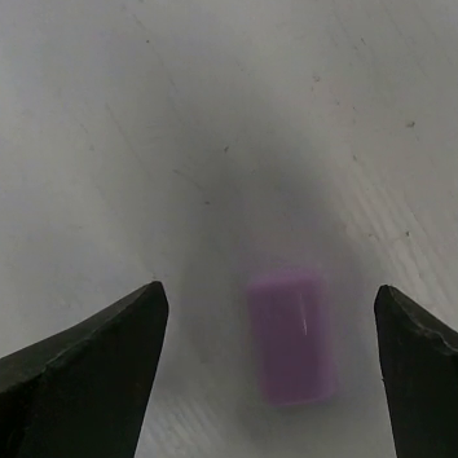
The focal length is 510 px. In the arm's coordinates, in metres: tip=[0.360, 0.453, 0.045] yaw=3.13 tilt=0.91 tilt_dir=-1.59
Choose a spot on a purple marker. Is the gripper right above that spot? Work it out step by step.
Purple marker: pixel (286, 299)
Going straight down, the gripper lands at: (270, 293)
Gap right in the image ≈ 0.005 m
Gap up in the image ≈ -0.002 m
Image right, in the arm's axes = (cos(yaw), sin(yaw)) = (cos(3.13), sin(3.13)) = (-1.000, 0.012)
Image up, in the arm's axes = (-sin(yaw), cos(yaw)) = (-0.012, -1.000)
Move = gap right * image right + gap up * image up = 0.005 * (-1.000, 0.012) + (-0.002) * (-0.012, -1.000) = (-0.005, 0.002) m
New position = tip + move = (0.360, 0.453) + (-0.005, 0.002) = (0.355, 0.455) m
Length of the move = sqrt((-0.005)^2 + 0.002^2) = 0.005 m
Lined up (within 0.02 m)? 0.005 < 0.02, so yes
